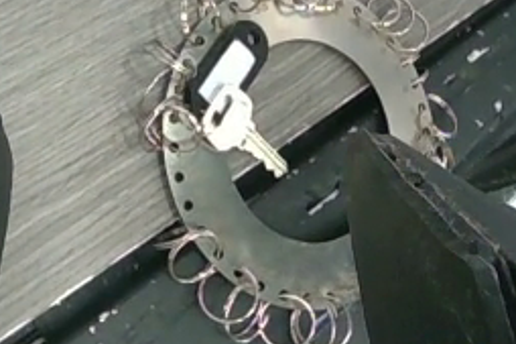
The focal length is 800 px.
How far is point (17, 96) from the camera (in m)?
0.286
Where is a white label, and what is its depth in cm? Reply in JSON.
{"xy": [234, 64], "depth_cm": 32.3}
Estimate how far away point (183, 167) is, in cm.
31.0
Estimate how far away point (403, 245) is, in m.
0.115
